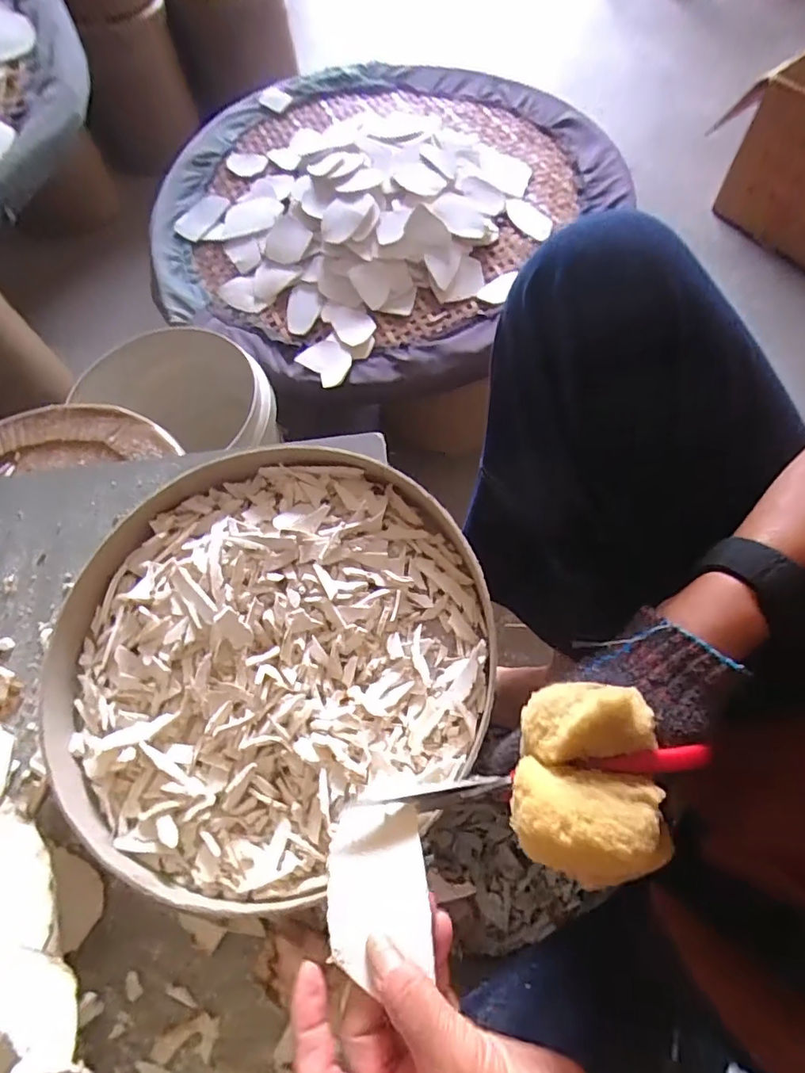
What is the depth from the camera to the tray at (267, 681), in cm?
38.0
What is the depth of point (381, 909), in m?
0.256
